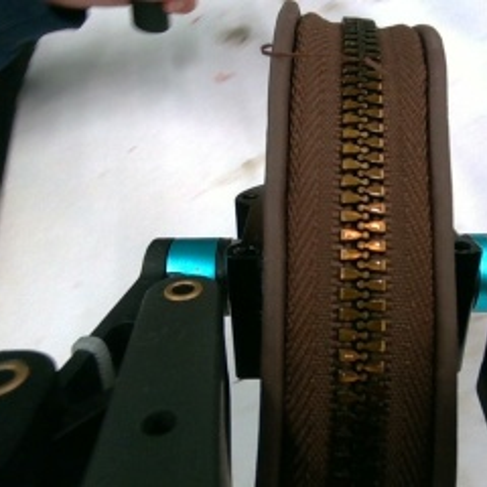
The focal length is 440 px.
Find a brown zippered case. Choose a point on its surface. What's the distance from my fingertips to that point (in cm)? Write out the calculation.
Where the fingertips would meet: pixel (334, 277), depth ≈ 11.2 cm
Brown zippered case: pixel (358, 333), depth ≈ 7.7 cm
Ahead = object depth − fingertip depth = 7.7 − 11.2 = -3.5 cm
Right of the fingertips ≈ 0.1 cm
Down from the fingertips ≈ 0.7 cm
Total distance = √(ahead² + right² + down²) = √((-3.5)² + 0.1² + 0.7²) = 3.6 cm
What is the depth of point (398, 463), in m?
0.076
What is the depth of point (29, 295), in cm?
21.0
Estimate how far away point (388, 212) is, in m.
0.080
